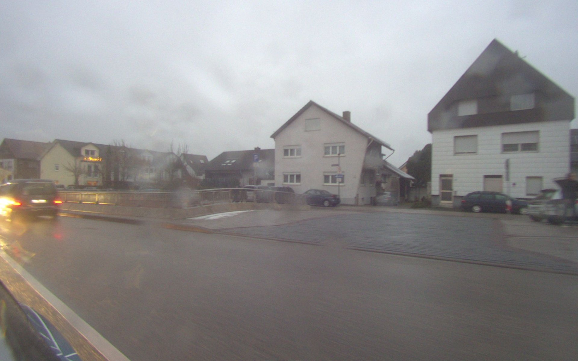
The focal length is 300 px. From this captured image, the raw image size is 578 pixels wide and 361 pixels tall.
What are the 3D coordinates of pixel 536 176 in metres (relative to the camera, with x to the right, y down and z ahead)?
(17.89, -0.24, 21.35)

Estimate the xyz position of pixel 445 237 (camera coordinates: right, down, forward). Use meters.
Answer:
(3.99, 1.39, 7.43)

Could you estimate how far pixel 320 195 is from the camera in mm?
25649

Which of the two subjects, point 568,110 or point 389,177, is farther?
point 389,177

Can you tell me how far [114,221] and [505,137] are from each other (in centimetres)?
2608

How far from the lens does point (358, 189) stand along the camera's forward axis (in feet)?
93.7

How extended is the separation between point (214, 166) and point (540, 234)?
161 feet

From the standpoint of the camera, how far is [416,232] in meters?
7.96

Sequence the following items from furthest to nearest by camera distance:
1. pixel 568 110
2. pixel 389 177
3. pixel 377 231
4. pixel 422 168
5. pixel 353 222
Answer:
1. pixel 422 168
2. pixel 389 177
3. pixel 568 110
4. pixel 353 222
5. pixel 377 231

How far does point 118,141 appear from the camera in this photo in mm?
52170

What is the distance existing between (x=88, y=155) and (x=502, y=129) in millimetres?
60807

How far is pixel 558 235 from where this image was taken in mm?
7579

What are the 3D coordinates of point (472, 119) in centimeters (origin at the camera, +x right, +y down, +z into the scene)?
(1470, -455, 2347)

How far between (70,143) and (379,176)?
54.7m

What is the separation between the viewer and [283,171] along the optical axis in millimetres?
32251

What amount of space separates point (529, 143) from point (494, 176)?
310 centimetres

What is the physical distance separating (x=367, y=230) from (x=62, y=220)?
12.7 meters

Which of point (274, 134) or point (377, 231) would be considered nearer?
point (377, 231)

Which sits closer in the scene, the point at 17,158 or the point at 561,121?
the point at 561,121

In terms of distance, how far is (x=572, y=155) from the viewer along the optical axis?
2018 cm

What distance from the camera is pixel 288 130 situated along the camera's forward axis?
3200cm

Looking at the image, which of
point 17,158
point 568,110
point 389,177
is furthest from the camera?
point 17,158

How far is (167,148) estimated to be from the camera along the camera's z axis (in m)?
27.9
